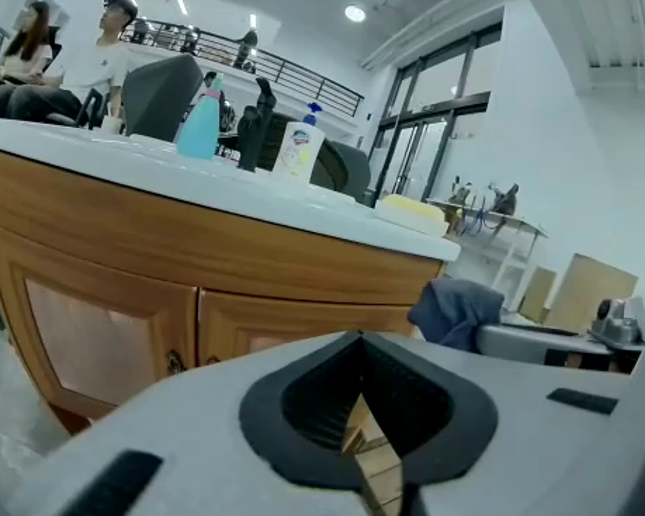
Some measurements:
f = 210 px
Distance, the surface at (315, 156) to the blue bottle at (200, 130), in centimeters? Estimated: 25.9 centimeters.
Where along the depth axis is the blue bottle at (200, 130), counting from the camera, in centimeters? Close to 36.8 centimeters.
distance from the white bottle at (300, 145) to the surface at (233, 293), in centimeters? About 37.2 centimeters, straight-line.
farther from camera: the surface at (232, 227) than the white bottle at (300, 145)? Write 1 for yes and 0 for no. 0
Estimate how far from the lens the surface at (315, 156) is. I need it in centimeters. I'd say 46.7 centimeters.
